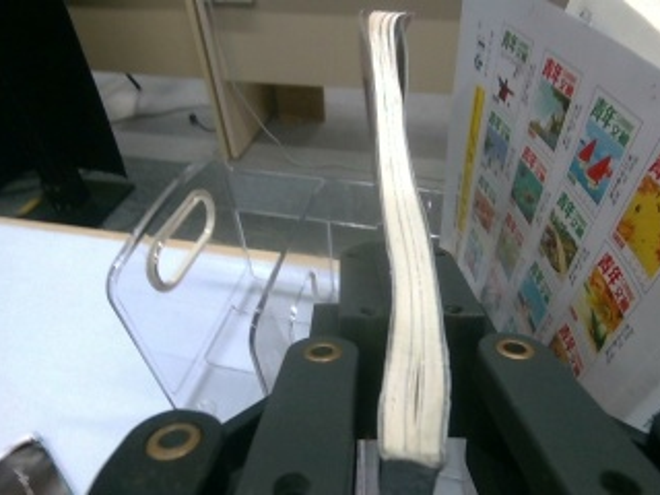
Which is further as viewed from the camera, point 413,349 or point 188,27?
point 188,27

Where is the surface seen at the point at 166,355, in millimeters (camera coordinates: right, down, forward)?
(-108, 72, 300)

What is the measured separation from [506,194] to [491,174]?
0.055 feet

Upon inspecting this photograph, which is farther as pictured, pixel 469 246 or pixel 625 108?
pixel 469 246

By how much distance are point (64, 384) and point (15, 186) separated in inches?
58.98

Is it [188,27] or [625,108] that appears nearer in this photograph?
[625,108]

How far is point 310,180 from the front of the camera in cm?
32.7

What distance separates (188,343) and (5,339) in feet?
0.634

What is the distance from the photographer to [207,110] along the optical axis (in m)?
2.108

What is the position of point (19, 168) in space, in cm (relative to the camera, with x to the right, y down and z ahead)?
(-104.7, -26.9, 155.3)

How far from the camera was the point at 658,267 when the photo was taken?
0.114m

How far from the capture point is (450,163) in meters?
0.271

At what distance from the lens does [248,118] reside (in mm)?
1806

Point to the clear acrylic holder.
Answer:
(213, 310)

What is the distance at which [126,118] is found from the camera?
2114 mm

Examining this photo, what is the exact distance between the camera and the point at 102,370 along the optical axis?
0.369 m

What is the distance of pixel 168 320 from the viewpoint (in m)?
0.298

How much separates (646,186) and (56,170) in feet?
5.498

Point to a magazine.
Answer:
[407, 256]
